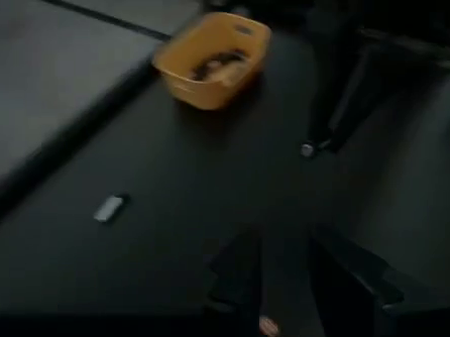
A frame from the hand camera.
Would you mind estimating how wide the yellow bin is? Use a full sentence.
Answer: The yellow bin is approximately 16.4 cm in width.
